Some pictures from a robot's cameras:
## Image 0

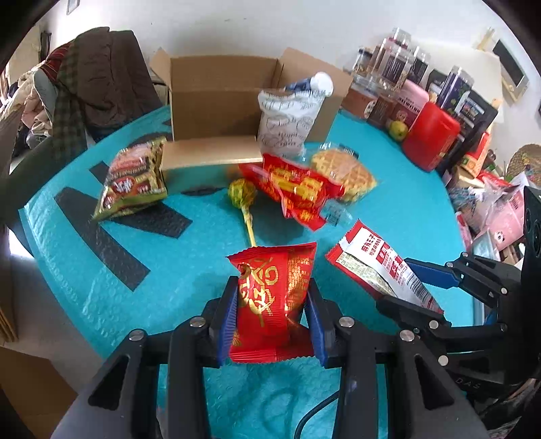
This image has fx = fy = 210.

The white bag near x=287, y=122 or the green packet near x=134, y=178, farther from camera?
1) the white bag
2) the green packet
1) the white bag

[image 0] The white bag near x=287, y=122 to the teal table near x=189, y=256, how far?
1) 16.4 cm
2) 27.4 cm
1) 16.4 cm

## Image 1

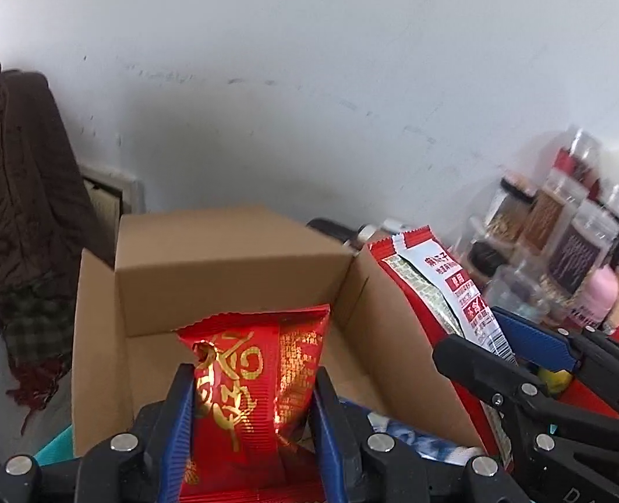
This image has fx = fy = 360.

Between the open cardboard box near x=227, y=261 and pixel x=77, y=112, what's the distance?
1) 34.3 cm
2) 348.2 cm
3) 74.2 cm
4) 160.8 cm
3) 74.2 cm

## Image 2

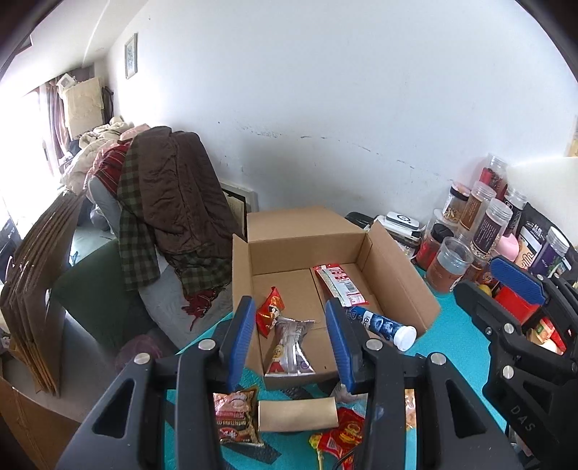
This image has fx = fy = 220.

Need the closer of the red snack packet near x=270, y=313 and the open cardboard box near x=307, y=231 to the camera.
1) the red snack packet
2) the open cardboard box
1) the red snack packet

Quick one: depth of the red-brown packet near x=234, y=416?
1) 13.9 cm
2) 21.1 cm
2) 21.1 cm

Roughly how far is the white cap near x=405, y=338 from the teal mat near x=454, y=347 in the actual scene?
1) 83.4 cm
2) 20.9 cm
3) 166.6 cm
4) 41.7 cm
2) 20.9 cm

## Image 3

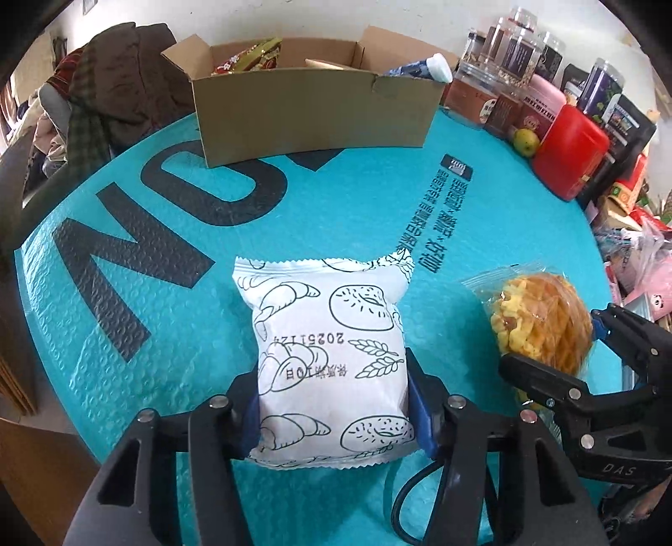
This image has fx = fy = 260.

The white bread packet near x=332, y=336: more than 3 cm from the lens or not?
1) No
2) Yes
2) Yes

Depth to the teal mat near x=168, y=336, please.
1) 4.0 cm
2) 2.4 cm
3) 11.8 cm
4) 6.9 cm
3) 11.8 cm

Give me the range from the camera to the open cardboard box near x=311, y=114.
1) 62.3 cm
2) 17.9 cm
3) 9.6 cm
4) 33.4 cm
2) 17.9 cm

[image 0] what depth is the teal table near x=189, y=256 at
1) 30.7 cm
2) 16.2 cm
2) 16.2 cm

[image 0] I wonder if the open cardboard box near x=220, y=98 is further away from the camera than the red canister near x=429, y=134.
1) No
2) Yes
1) No

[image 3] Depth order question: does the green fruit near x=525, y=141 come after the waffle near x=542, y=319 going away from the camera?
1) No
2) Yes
2) Yes

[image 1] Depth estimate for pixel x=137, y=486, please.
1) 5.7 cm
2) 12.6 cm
1) 5.7 cm

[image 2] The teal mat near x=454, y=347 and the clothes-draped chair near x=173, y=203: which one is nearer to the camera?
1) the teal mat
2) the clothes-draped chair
1) the teal mat

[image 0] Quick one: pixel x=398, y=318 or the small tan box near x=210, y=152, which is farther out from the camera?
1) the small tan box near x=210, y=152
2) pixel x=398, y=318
1) the small tan box near x=210, y=152

